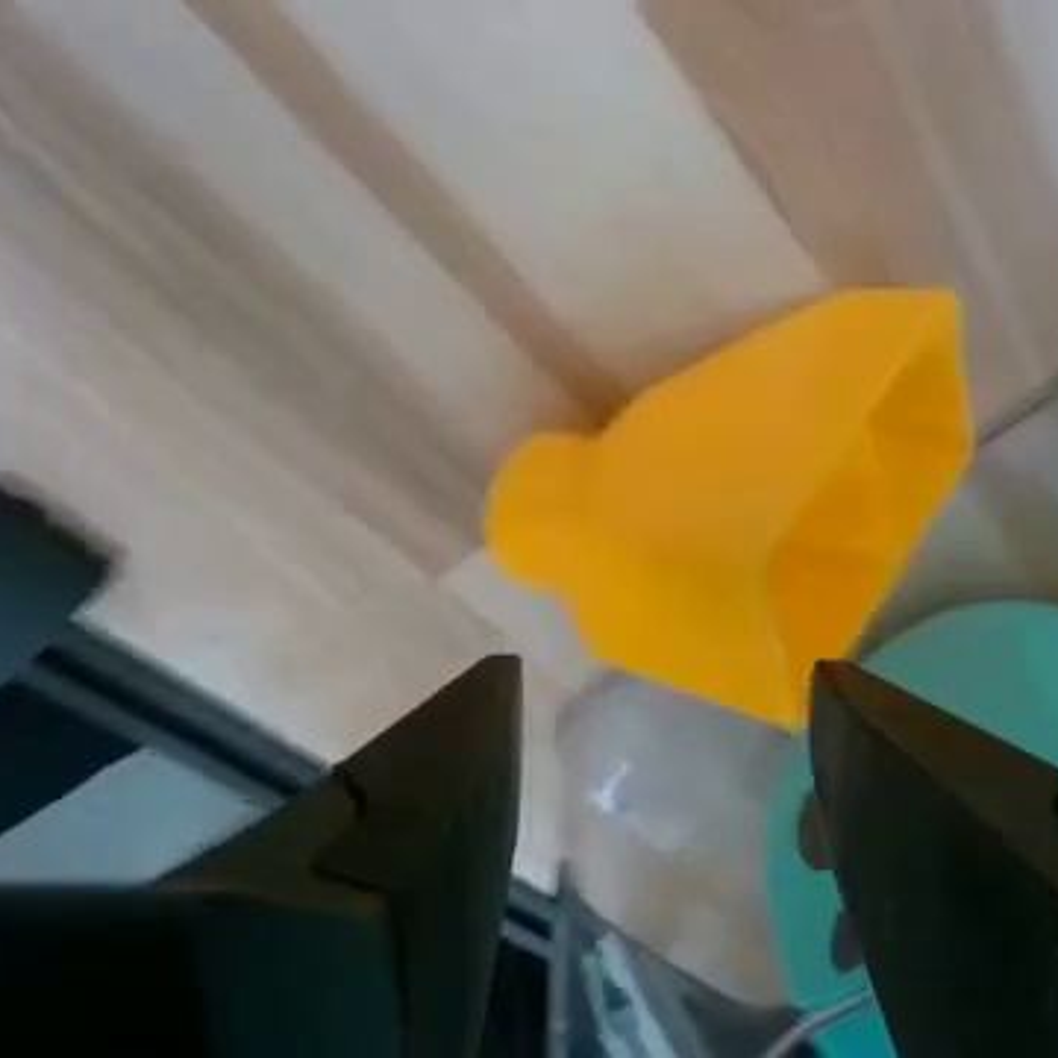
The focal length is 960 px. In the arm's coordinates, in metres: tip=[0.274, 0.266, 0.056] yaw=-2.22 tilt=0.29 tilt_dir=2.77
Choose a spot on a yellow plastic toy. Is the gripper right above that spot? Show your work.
Yellow plastic toy: pixel (742, 515)
Where the gripper would land: (626, 493)
Offset right in the image ≈ 0.014 m
Offset up in the image ≈ 0.004 m
Image right, in the arm's axes = (cos(yaw), sin(yaw)) = (cos(-2.22), sin(-2.22)) = (-0.605, -0.797)
Image up, in the arm's axes = (-sin(yaw), cos(yaw)) = (0.797, -0.605)
Move = offset right × image right + offset up × image up = 0.014 × (-0.605, -0.797) + 0.004 × (0.797, -0.605) = (-0.005, -0.014) m
Target = tip + move = (0.274, 0.266) + (-0.005, -0.014) = (0.269, 0.252) m
Length of the move = √((-0.005)² + (-0.014)²) = 0.015 m
Lined up (within 0.02 m)? 0.015 < 0.02, so yes
